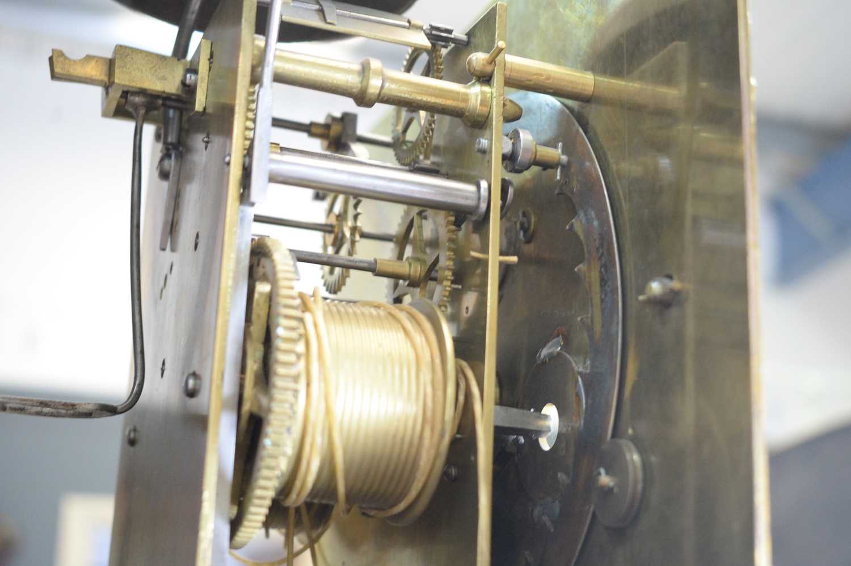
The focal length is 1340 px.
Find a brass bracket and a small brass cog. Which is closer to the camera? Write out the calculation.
Brass bracket: at (137, 76), depth ≈ 34.9 cm
Small brass cog: at (417, 116), depth ≈ 38.6 cm
Depths: 34.9 < 38.6
Closer to the camera: brass bracket
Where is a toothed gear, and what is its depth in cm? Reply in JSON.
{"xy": [277, 390], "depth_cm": 28.0}
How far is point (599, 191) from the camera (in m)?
0.32
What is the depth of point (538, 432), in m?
0.32
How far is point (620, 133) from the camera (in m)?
0.31
